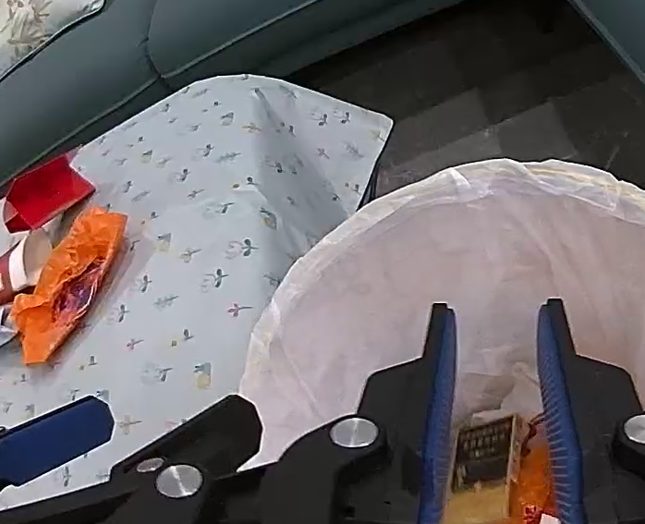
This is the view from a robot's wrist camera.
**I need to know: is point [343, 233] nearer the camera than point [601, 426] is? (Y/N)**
N.

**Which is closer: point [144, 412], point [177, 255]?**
Point [144, 412].

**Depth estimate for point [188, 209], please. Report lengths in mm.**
Approximately 457 mm.

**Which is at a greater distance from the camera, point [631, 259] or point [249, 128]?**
Point [249, 128].

